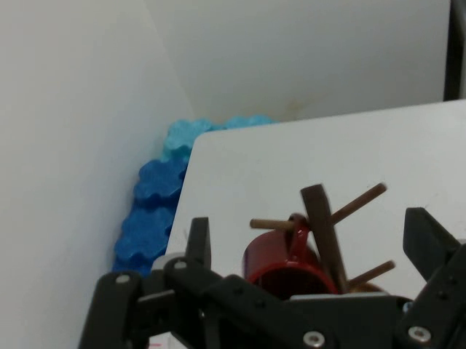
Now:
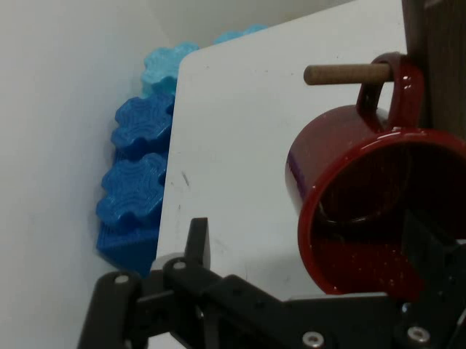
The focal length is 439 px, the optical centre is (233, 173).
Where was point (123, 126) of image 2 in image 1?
[144, 182]
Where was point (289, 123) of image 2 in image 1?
[267, 205]
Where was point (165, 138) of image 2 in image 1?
[175, 198]
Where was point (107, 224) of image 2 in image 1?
[121, 259]
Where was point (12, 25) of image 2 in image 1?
[77, 104]
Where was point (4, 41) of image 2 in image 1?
[70, 116]
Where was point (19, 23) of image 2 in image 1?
[82, 102]
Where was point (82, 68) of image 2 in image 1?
[120, 133]
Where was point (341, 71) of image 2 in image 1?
[268, 223]
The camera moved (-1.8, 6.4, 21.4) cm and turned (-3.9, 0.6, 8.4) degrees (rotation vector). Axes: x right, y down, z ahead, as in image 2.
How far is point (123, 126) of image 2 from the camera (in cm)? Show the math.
Same point in image 1: (144, 182)
Lens distortion: small
Without the rotation = (144, 182) rotated by (3.9, -0.6, -8.4) degrees = (139, 165)
Shift in y = 165 - 126 = 39 px
Pixels from centre = 165 - 173 = -8 px
Depth = (focal length × move down - pixels from centre × move ahead) / shift = (439 × 6.4 - (-8) × 21.4) / 39 = (2809.6 - (-171.2)) / 39 = 2980.8 / 39 = 76.4 cm
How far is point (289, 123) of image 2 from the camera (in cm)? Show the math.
Same point in image 1: (267, 205)
Lens distortion: small
Without the rotation = (267, 205) rotated by (3.9, -0.6, -8.4) degrees = (264, 170)
Shift in y = 170 - 123 = 47 px
Pixels from centre = 170 - 173 = -3 px
Depth = (focal length × move down - pixels from centre × move ahead) / shift = (439 × 6.4 - (-3) × 21.4) / 47 = (2809.6 - (-64.2)) / 47 = 2873.8 / 47 = 61.1 cm
